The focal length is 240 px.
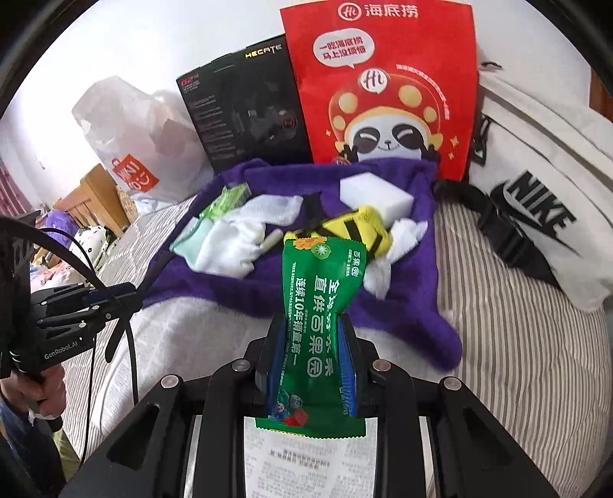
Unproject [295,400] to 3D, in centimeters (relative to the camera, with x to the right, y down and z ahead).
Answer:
(-0.8, 6.6, 9.7)

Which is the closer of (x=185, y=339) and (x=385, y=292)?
(x=385, y=292)

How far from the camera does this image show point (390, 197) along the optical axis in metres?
0.250

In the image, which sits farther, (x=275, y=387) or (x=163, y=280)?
(x=163, y=280)

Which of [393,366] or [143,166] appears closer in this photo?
[393,366]

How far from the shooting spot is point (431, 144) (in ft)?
0.818

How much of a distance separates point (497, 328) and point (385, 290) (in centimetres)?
12.6

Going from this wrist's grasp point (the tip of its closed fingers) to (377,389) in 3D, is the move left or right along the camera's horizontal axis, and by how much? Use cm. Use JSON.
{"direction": "right", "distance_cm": 2.2}

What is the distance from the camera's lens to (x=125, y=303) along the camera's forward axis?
16.0 cm

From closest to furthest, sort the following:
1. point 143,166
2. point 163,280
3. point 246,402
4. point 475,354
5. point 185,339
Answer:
1. point 246,402
2. point 475,354
3. point 185,339
4. point 163,280
5. point 143,166

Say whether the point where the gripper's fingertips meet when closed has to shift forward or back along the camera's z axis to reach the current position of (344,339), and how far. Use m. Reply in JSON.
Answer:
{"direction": "back", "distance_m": 0.030}

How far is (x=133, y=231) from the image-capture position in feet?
1.375

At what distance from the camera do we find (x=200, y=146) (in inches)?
15.22

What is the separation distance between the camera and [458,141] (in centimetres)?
23.2

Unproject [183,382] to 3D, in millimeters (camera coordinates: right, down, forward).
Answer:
(-46, 44, 67)

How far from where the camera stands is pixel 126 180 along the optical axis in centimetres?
34.1

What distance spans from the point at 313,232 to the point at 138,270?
318 millimetres

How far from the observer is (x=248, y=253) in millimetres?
260

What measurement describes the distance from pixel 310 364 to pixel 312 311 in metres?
0.028

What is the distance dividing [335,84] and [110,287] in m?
0.345

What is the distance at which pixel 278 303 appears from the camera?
209 millimetres

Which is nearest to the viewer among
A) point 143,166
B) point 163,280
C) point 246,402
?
point 246,402

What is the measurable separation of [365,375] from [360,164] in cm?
29.3

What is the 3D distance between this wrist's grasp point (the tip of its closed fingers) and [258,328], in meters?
0.111

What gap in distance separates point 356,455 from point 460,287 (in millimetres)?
185

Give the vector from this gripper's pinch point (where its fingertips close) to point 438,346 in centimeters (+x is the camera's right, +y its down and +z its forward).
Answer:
(9.8, 3.0, 2.6)

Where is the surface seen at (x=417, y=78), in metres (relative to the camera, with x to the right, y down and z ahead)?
(0.123, -0.213, 0.193)
